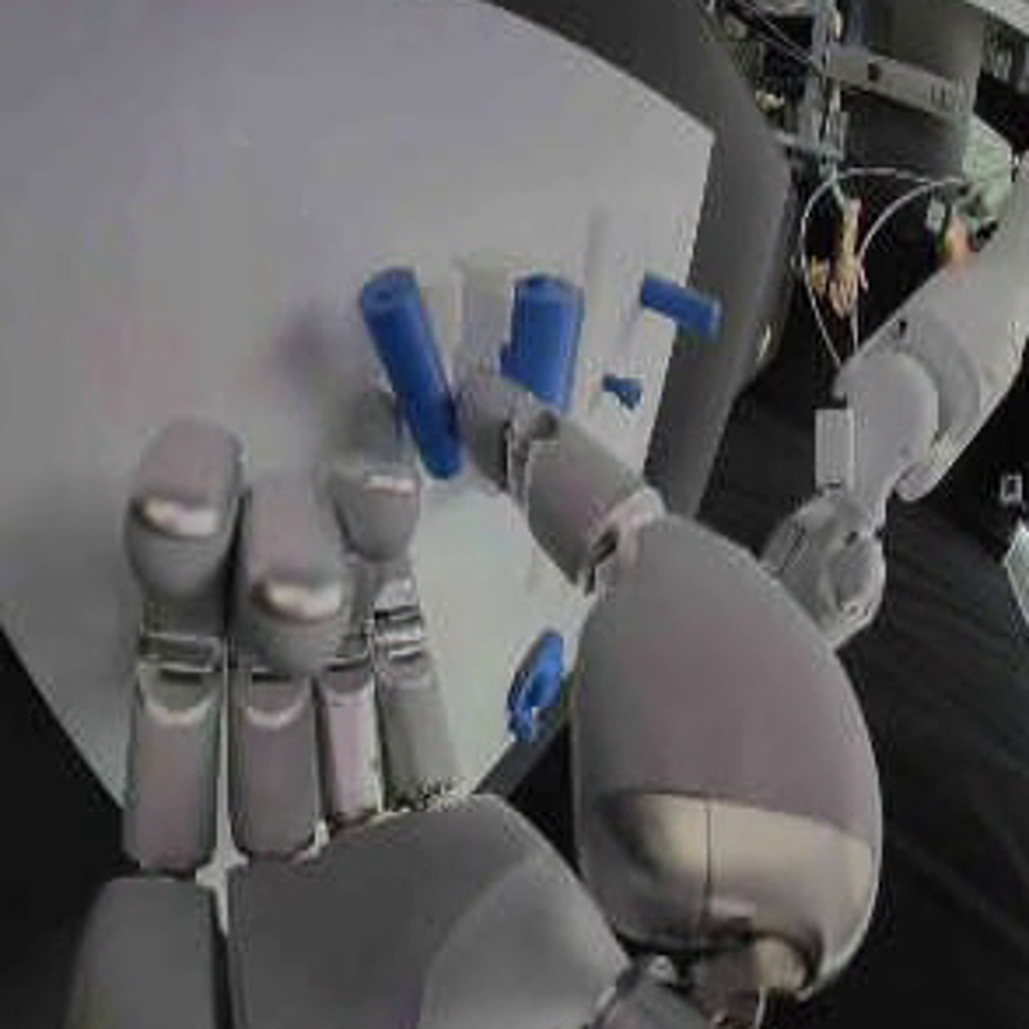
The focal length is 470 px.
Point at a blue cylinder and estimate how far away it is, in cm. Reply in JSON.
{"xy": [390, 306], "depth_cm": 9.8}
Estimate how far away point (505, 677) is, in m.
0.311
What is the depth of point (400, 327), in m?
0.101
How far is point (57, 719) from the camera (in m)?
0.092
